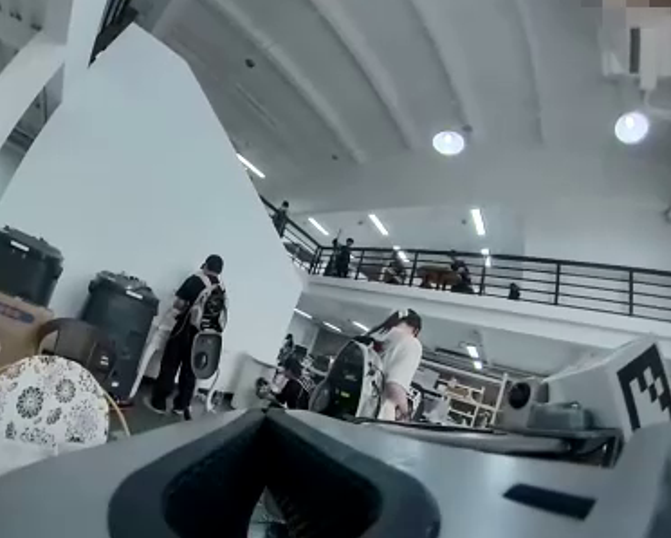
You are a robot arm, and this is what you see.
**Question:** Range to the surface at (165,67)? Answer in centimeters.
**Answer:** 224.3 cm

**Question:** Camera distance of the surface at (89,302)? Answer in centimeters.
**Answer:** 142.9 cm

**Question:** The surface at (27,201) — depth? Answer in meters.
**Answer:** 1.304 m

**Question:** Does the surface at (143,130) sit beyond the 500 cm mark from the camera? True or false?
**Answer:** false

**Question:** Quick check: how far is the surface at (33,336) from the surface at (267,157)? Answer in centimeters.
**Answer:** 662.7 cm

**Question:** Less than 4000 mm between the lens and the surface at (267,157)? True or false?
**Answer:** false

